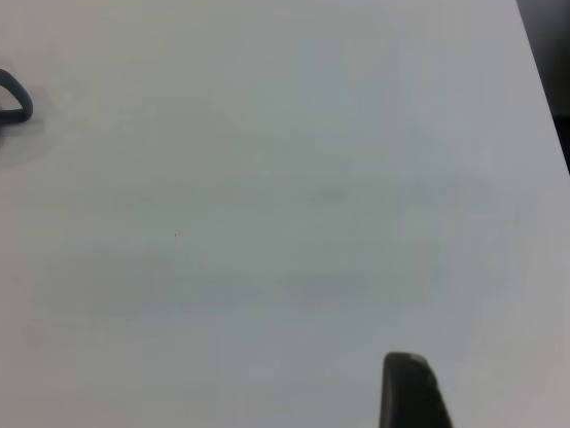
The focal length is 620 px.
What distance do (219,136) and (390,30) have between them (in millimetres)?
213

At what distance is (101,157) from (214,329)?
197 millimetres

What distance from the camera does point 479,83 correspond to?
0.611 metres

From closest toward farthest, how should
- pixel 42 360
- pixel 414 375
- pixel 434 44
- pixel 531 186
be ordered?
pixel 414 375 → pixel 42 360 → pixel 531 186 → pixel 434 44

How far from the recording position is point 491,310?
0.498 m

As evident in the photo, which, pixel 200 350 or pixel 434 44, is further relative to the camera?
pixel 434 44

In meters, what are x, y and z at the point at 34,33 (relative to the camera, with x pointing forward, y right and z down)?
(0.641, -0.256, -0.184)

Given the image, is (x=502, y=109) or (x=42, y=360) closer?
(x=42, y=360)

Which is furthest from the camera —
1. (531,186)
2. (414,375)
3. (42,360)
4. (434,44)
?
(434,44)

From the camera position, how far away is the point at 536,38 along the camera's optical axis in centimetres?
105.0

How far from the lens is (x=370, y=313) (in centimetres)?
49.5

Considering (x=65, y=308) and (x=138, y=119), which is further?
(x=138, y=119)

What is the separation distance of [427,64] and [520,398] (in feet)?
1.066

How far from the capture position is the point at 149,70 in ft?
2.026

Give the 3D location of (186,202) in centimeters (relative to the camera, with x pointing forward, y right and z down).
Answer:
(54.4, -8.6, -1.0)

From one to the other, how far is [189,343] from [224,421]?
66mm

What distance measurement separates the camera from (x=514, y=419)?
0.457 m

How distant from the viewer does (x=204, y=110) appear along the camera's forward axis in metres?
0.594

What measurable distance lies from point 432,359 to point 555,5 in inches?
29.12

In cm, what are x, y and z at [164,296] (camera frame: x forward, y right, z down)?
(50.1, -9.7, 6.7)

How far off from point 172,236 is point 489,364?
0.271m

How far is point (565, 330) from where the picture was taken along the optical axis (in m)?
0.490

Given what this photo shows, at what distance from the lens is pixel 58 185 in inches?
21.72
